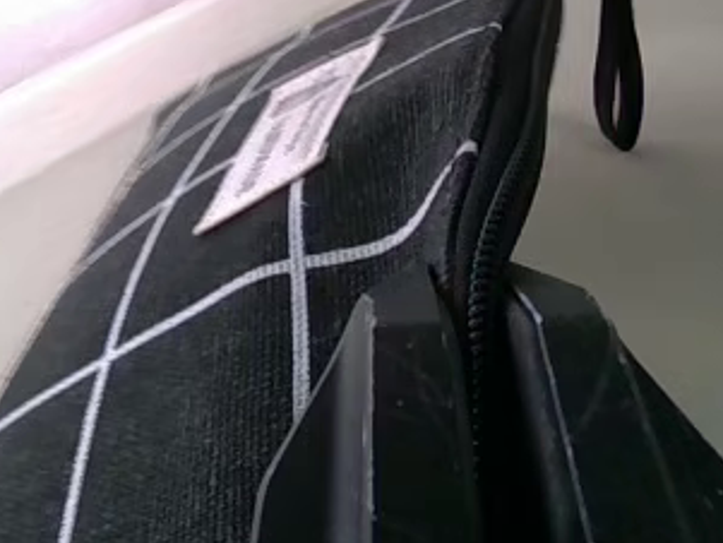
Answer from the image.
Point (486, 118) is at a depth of 117 millimeters.
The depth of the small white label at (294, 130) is 157 millimeters.
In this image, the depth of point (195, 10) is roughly 324 millimeters.
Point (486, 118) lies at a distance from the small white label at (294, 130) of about 48 millimeters.
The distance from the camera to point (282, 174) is 147 millimeters.
